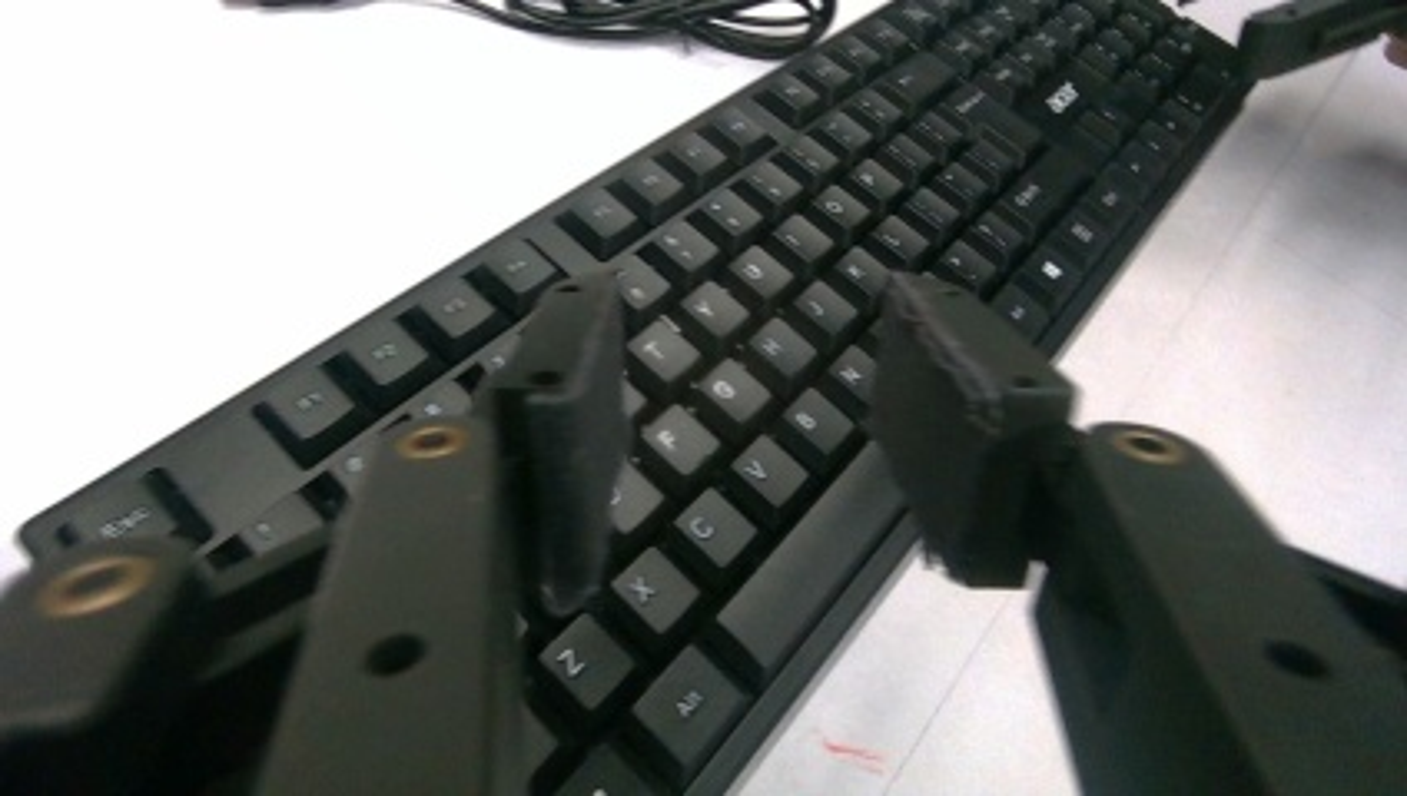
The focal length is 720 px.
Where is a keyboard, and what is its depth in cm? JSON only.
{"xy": [970, 147], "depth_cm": 23.5}
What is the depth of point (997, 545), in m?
0.086
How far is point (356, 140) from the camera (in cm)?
21.8
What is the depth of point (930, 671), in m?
0.166
